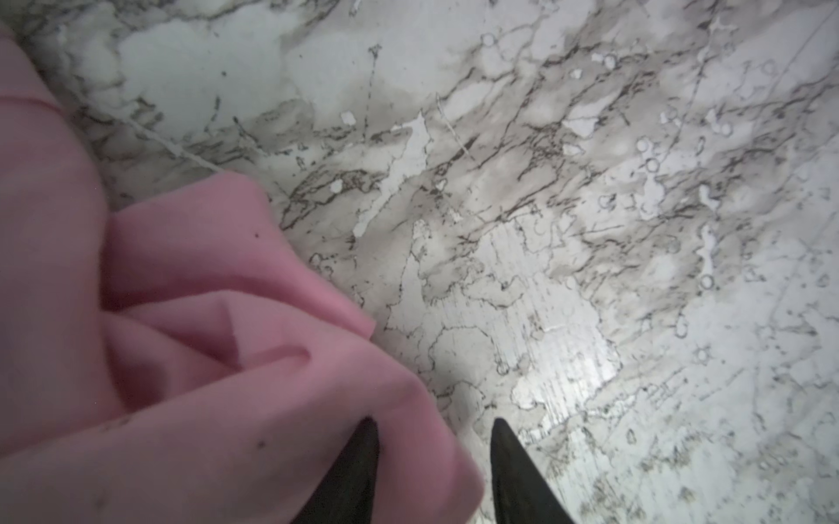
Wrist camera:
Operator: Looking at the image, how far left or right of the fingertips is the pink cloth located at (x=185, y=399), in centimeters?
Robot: left 6.1cm
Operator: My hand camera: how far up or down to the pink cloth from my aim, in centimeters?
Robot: up 2.8cm
